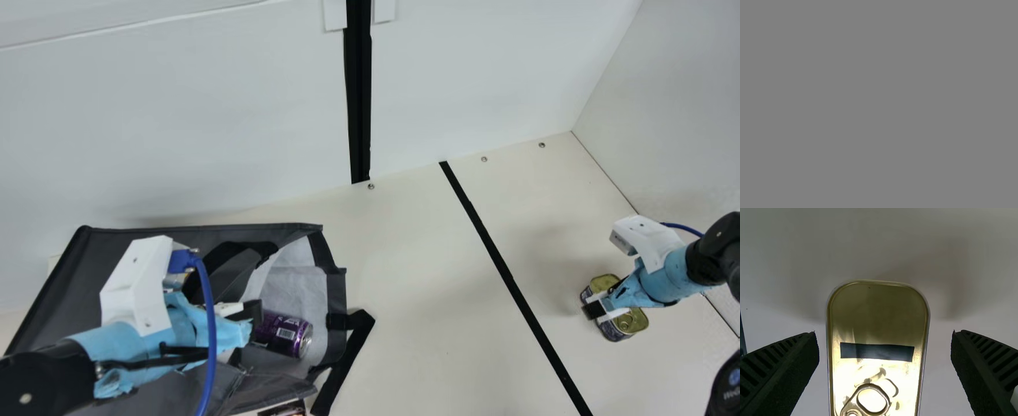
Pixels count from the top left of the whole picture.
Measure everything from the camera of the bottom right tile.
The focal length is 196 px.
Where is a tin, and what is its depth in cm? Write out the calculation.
Pixel: (879, 317)
Endpoints: (827, 356), (924, 363)
Size in pixels = sqrt((924 - 827)^2 + (363 - 356)^2) = 97 px
Physical size ≈ 5.8 cm
Distance = focal length * physical size / size in pixels = 196 * 5.8 / 97 = 11.7 cm
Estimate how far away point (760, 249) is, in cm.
14.0
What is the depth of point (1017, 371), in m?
0.075
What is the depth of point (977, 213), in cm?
13.8
